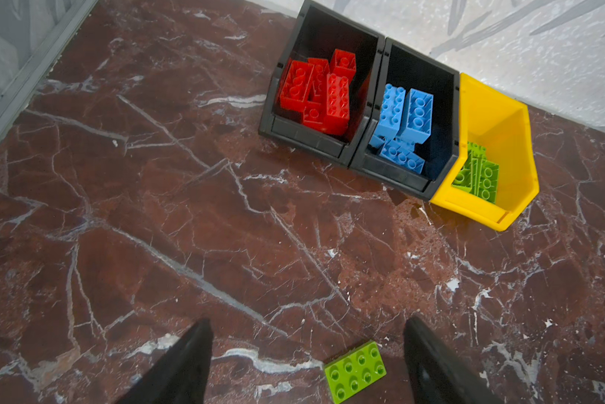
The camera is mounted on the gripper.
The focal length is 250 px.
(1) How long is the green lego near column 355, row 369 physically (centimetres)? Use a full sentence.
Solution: The estimated length of the green lego near column 355, row 369 is 6.2 centimetres.
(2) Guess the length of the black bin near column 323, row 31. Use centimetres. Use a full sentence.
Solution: The overall length of the black bin near column 323, row 31 works out to 18.1 centimetres.
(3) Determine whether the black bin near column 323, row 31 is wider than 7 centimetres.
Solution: Yes
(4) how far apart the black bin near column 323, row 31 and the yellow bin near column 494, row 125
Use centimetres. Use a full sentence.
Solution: The black bin near column 323, row 31 and the yellow bin near column 494, row 125 are 30.1 centimetres apart.
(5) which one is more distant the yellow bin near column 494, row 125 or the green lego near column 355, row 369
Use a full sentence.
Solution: Measured from the camera, the farther of the yellow bin near column 494, row 125 and the green lego near column 355, row 369 is the yellow bin.
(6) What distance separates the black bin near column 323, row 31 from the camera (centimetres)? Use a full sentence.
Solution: Relative to the camera, the black bin near column 323, row 31 sits at a depth of 36.0 centimetres.
